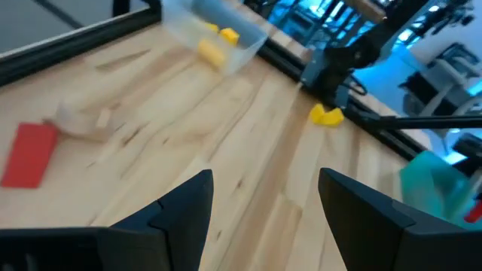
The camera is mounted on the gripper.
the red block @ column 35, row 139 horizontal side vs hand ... left
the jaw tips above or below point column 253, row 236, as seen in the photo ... above
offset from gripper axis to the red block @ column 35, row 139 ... left 8.7 in / down 1.2 in
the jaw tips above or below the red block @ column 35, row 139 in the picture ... below
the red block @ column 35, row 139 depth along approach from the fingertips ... 5.2 in
